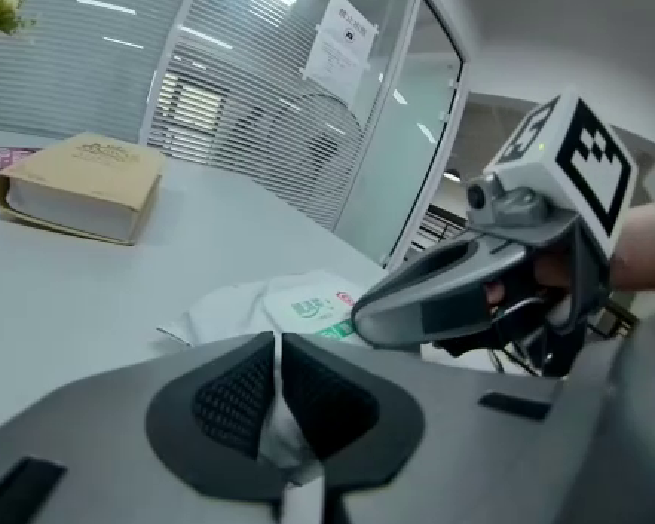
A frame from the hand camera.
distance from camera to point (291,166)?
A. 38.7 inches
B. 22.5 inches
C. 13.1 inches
A
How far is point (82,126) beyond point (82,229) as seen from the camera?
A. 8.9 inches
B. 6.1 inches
A
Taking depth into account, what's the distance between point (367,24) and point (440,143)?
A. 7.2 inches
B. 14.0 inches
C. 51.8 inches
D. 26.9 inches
C
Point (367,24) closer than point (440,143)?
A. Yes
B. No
A
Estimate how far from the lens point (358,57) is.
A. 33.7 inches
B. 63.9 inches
A
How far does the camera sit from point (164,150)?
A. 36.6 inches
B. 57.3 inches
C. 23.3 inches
C
